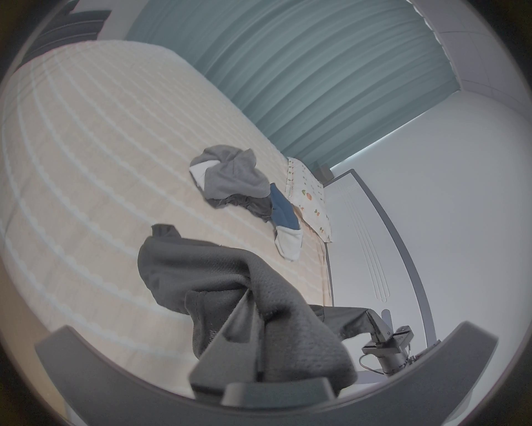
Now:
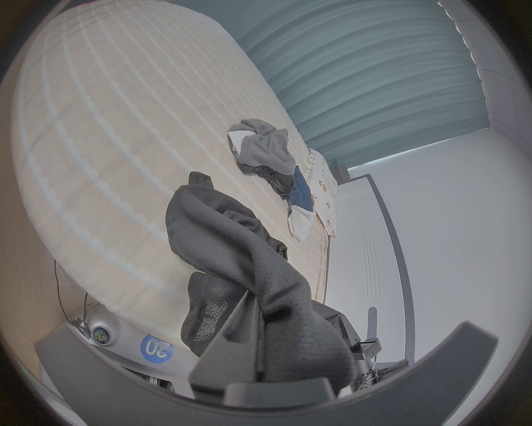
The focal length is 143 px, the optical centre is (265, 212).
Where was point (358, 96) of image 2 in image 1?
[325, 94]
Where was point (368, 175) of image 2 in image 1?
[352, 171]
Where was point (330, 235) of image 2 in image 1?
[326, 242]
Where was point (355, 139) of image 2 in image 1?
[330, 137]
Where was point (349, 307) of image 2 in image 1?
hidden
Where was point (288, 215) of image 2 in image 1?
[275, 237]
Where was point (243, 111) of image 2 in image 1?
[205, 138]
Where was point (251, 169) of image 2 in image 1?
[221, 201]
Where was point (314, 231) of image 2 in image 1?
[308, 243]
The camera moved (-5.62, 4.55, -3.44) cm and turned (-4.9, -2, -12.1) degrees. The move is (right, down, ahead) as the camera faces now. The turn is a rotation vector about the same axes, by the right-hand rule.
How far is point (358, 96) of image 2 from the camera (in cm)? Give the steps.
Match in image 1: (325, 94)
Lens distortion: too large to triangulate
Depth ≈ 97.7 cm
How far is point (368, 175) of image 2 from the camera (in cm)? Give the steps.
Match in image 1: (352, 171)
Lens distortion: too large to triangulate
Depth ≈ 116.0 cm
